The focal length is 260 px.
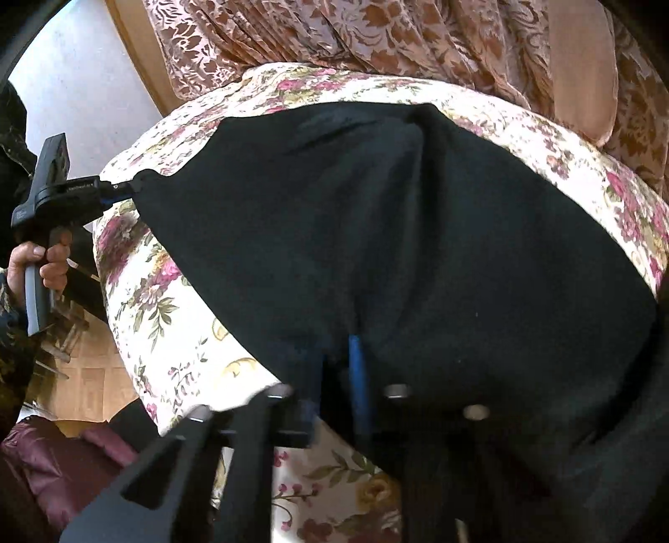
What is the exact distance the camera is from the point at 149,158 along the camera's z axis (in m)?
0.401

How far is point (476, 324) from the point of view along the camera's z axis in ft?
0.378

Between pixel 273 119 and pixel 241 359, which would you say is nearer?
pixel 241 359

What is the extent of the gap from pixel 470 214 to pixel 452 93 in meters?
0.305

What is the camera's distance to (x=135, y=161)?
0.424 m

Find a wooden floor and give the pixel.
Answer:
[88,376]

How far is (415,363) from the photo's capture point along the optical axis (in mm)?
111

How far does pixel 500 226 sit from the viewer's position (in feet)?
0.429

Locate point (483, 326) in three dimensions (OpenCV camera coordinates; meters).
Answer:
(0.076, 0.024, 0.114)

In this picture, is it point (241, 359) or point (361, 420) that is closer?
point (361, 420)

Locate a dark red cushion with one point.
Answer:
(50, 468)

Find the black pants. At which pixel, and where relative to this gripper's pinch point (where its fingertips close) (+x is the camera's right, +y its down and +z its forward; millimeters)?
(418,234), offset (48, -63, 12)

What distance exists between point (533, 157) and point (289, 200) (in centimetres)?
26.2

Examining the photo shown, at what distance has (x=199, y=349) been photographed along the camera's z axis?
15.1cm

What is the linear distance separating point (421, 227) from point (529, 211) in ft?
0.260

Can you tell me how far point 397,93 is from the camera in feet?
0.986

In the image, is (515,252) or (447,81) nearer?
(515,252)

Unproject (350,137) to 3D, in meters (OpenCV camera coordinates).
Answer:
(0.014, -0.120, 0.193)

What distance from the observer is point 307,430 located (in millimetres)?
63

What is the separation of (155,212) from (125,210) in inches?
6.95

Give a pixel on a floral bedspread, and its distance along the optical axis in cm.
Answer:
(167,334), 16.3 cm
